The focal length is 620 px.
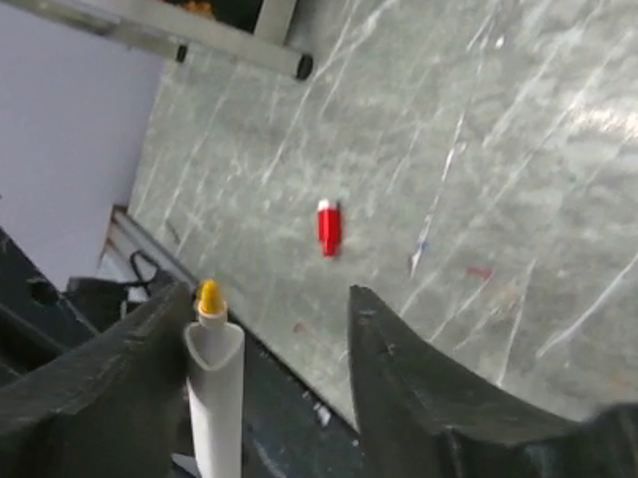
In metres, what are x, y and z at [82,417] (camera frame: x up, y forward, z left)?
(-0.022, 0.076, 0.029)

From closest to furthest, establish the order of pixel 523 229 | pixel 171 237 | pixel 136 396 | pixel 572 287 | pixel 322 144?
pixel 136 396 → pixel 572 287 → pixel 523 229 → pixel 322 144 → pixel 171 237

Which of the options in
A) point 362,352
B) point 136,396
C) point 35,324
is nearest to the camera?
point 136,396

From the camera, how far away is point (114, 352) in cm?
9.8

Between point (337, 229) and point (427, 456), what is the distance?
37.7 cm

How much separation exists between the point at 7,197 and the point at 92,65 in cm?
19.4

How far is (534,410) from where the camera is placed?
0.08m

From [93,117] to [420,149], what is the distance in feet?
1.70

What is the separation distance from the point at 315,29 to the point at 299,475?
13.54 inches

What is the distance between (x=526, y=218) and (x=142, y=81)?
1.959 feet

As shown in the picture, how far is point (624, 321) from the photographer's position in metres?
0.28

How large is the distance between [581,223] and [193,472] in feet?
0.71

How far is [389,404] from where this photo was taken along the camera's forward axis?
94 millimetres

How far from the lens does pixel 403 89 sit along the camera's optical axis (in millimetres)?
411

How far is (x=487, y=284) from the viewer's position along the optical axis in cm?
34.1

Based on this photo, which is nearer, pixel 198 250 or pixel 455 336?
pixel 455 336

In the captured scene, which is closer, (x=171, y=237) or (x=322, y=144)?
(x=322, y=144)

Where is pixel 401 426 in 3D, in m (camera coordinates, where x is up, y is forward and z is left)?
(-0.025, 0.083, -0.011)

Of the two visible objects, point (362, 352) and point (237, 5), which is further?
point (237, 5)

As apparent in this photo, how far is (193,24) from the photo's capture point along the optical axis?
441 mm

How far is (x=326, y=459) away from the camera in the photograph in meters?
0.42

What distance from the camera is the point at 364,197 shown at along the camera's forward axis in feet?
1.41

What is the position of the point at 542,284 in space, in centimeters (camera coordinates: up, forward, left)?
(-2.3, 31.5, -11.1)
